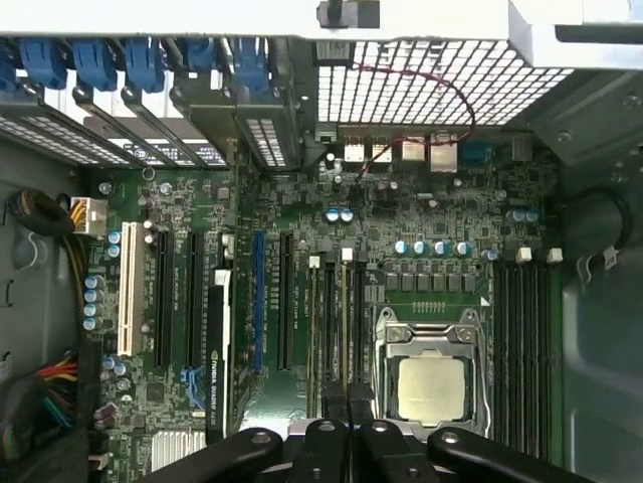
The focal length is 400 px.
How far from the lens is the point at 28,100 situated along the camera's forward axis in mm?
163

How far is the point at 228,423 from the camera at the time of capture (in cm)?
19.7

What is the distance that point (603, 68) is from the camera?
0.139 meters

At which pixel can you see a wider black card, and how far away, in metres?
(217, 351), 0.197 metres

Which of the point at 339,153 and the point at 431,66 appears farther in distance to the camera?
the point at 339,153

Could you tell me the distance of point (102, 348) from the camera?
261mm

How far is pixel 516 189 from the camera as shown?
0.894 ft

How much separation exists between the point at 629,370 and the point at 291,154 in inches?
8.70

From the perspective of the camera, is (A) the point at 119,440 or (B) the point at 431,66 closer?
(B) the point at 431,66

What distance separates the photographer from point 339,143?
262mm

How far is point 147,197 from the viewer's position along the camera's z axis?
27.0 cm

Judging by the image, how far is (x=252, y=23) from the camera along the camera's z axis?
12.2 centimetres

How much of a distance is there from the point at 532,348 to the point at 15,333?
0.312 meters

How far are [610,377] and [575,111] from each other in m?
0.151

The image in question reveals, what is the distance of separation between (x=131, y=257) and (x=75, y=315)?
0.058 metres

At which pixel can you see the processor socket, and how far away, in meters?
(431, 386), 0.258 meters

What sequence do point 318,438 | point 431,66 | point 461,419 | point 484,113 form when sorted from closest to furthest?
point 318,438, point 431,66, point 484,113, point 461,419

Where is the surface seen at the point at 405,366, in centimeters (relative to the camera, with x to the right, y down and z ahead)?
(5.6, 7.7, 25.8)

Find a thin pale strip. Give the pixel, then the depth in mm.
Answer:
[344, 323], 263 mm

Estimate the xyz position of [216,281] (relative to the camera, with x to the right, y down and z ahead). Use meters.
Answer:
(-0.054, 0.017, 0.207)
